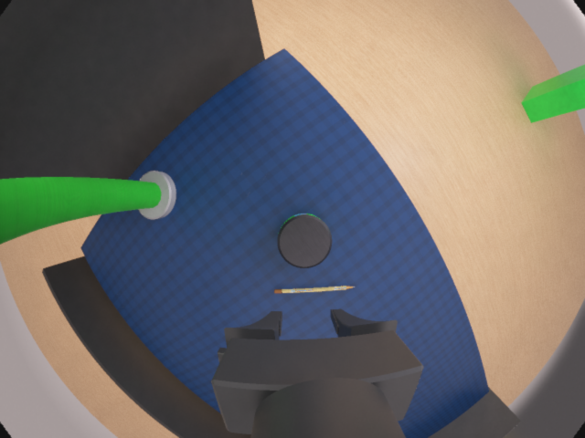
- The can seen at x=304, y=241 is how far from the pencil seen at x=312, y=289?
- ~0.097 meters
- What's the distance to the can seen at x=304, y=241 from the camera position?
- ~0.334 meters
- Pixel x=387, y=245 and pixel x=412, y=146: how much farther off is the second one?
- ~0.723 meters
- Please report the distance between the lens and the pencil seen at x=312, y=289.
- ~0.370 meters
- What is the direct line distance between pixel x=171, y=204 and pixel x=387, y=245?
- ~0.392 meters
- If you measured straight from pixel x=412, y=146 to pixel x=175, y=432 with a ruler, what would you get?
- ~1.576 meters
